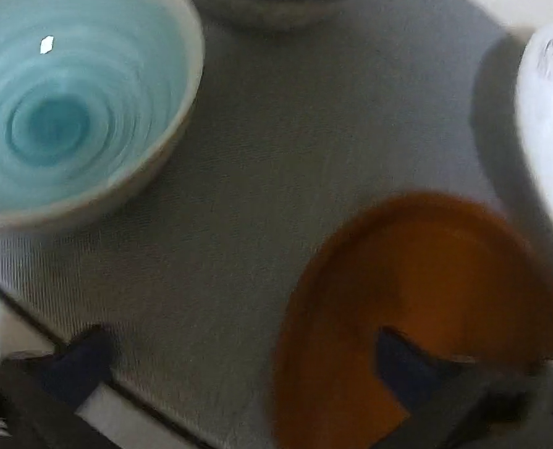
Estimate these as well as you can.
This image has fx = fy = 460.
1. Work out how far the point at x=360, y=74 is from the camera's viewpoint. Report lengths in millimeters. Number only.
245
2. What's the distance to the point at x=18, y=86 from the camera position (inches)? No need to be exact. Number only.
7
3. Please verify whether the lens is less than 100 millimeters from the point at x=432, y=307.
no
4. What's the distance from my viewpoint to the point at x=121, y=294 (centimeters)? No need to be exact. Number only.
17
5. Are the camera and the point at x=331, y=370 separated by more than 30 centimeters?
no
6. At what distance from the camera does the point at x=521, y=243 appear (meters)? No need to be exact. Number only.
0.21
